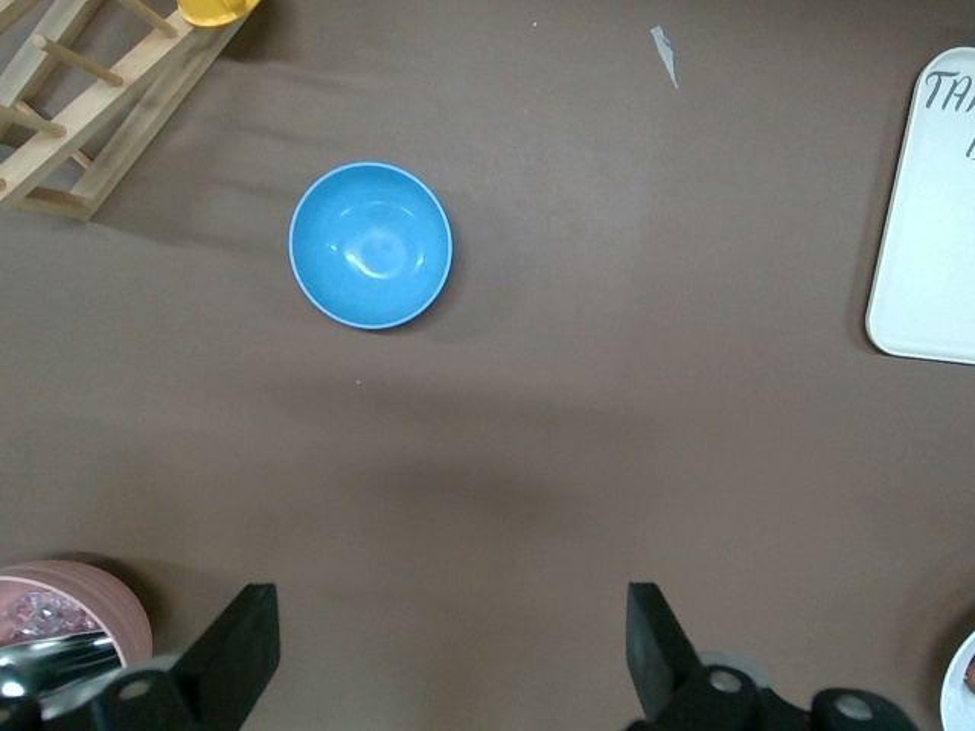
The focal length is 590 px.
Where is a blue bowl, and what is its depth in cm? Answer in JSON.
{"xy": [370, 247], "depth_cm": 52.4}
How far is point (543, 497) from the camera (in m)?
0.57
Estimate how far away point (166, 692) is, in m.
0.10
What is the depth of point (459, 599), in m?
0.59
